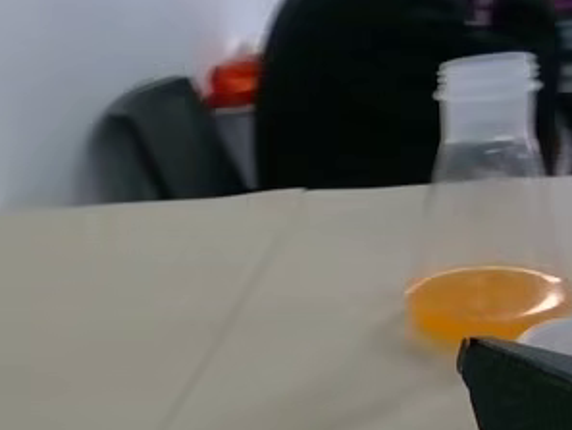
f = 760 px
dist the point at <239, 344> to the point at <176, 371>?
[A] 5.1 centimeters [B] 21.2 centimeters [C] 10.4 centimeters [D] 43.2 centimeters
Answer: [A]
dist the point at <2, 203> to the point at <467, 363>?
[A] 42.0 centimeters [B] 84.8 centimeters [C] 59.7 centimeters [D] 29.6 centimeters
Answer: [B]
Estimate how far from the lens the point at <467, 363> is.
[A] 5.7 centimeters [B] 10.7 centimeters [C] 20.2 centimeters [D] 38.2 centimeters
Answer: [B]
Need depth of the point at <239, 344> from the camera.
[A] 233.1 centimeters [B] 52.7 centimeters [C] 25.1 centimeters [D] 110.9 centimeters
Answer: [B]
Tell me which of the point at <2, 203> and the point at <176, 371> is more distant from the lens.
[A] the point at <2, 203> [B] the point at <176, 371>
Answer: [A]
